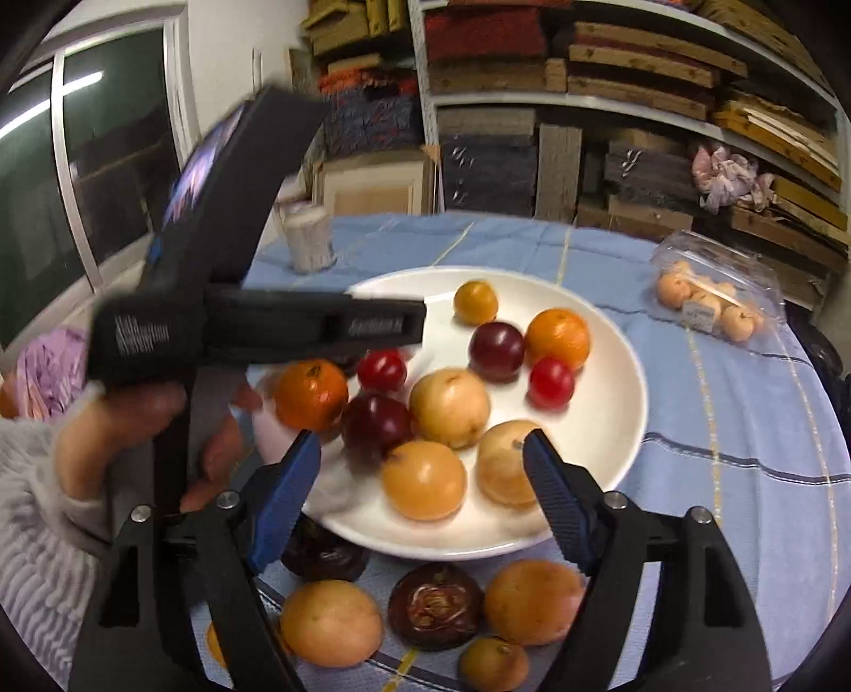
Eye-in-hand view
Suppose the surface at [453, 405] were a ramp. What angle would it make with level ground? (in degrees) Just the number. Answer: 33
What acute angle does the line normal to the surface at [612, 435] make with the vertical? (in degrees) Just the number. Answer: 49
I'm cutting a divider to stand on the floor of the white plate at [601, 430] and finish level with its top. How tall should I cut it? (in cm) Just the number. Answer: 3.2
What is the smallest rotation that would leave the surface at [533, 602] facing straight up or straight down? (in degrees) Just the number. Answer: 12
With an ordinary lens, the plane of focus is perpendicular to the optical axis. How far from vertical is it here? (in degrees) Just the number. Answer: 38
